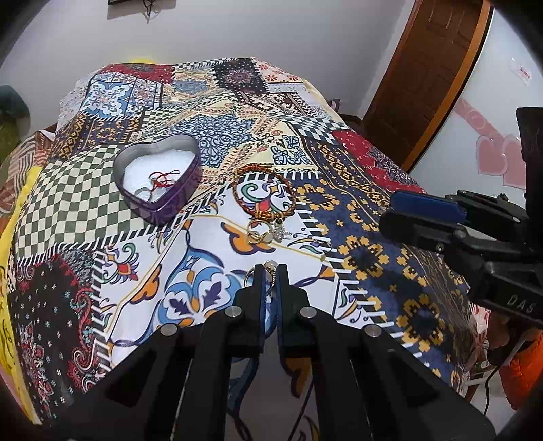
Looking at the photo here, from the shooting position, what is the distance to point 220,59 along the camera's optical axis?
57.6 cm

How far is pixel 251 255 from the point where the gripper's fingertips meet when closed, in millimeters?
20

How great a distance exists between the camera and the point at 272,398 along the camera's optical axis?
7.7 cm

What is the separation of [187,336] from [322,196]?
0.170 meters

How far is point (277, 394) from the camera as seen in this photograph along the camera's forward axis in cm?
7.9

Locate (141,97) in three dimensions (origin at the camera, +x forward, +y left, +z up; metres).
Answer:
(0.353, 0.304, 0.281)

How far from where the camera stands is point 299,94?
1.810ft

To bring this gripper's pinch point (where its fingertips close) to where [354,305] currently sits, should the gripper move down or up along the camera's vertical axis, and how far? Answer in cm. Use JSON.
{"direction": "down", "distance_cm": 2.1}

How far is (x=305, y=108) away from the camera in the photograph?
515 mm

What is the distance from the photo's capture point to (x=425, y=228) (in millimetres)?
91

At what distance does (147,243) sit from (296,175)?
0.523 feet

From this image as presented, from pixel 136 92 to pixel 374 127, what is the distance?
2.054m

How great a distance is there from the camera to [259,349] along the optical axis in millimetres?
67

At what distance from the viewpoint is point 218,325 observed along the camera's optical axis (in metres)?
0.070

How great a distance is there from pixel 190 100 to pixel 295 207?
415 mm

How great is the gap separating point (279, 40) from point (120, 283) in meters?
1.567

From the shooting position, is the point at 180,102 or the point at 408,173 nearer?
the point at 180,102

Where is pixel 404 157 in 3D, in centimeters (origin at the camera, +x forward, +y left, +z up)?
(152.9, -116.6, 54.2)

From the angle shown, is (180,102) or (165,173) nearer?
(165,173)

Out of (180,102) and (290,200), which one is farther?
(180,102)

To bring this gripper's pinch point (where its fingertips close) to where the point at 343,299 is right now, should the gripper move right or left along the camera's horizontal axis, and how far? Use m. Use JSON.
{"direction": "right", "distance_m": 0.046}

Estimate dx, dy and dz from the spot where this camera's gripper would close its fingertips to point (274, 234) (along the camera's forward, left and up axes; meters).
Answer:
(0.025, -0.002, 0.023)

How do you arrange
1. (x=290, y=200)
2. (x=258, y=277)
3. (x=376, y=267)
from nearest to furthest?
(x=258, y=277)
(x=376, y=267)
(x=290, y=200)

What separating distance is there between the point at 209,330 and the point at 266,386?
52 mm

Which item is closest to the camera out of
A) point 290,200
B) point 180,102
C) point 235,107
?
point 290,200

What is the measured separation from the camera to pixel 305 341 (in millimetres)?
66

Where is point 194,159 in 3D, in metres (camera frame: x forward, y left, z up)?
(0.190, 0.076, 0.058)
